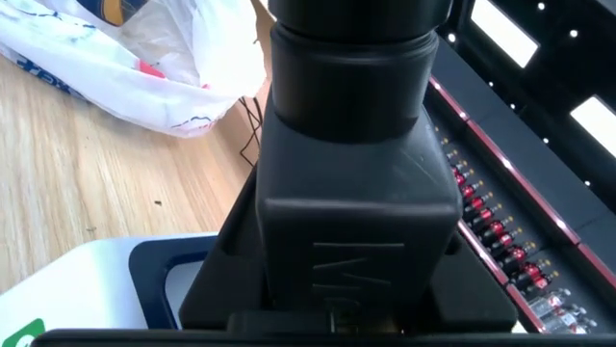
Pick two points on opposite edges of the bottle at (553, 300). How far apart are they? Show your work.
True span ≈ 22.1 cm
Edges: (533, 311), (570, 292)
Span in the image = sqrt((570 - 533)^2 + (311 - 292)^2) = 42 px
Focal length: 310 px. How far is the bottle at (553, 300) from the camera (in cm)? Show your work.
Distance from the camera = focal length * true span / span in the image = 310 * 22.1 / 42 = 163.1 cm
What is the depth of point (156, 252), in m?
0.126
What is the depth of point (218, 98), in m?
0.291
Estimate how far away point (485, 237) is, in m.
1.718
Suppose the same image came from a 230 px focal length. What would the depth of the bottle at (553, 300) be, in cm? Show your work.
Distance from the camera = focal length * true span / span in the image = 230 * 22.1 / 42 = 121.0 cm
